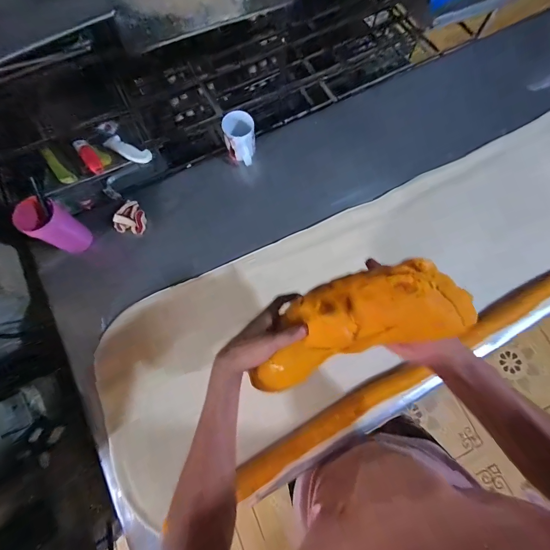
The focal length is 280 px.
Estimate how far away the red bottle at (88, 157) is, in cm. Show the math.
Edge pixels: (78, 140), (101, 174)
Real span ≈ 9.7 cm
Span in pixels = √((101 − 78)² + (174 − 140)²) = 41 px
Distance = focal length × real span ÷ span in pixels = 280 × 9.7 ÷ 41 = 66.2 cm
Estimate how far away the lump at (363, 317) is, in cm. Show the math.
Edge pixels: (249, 372), (474, 303)
Real span ≈ 32.7 cm
Span in pixels = √((474 − 249)² + (372 − 303)²) = 235 px
Distance = focal length × real span ÷ span in pixels = 280 × 32.7 ÷ 235 = 39.0 cm
